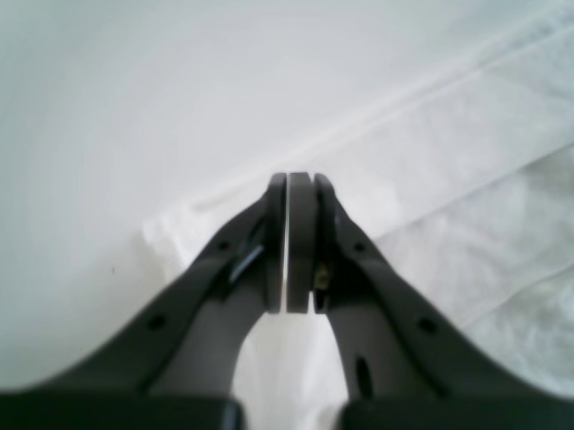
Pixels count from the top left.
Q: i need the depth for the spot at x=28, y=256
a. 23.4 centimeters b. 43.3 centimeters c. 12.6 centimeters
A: a.
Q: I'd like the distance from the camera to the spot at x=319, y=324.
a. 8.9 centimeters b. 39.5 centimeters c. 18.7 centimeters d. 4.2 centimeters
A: c.
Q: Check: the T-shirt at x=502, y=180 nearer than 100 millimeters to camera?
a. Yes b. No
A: b.
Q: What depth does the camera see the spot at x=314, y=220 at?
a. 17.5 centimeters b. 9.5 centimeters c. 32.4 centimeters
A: b.
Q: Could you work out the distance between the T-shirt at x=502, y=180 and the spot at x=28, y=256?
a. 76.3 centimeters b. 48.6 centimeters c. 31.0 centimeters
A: c.
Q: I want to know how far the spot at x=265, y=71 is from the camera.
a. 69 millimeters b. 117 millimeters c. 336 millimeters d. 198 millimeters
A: d.
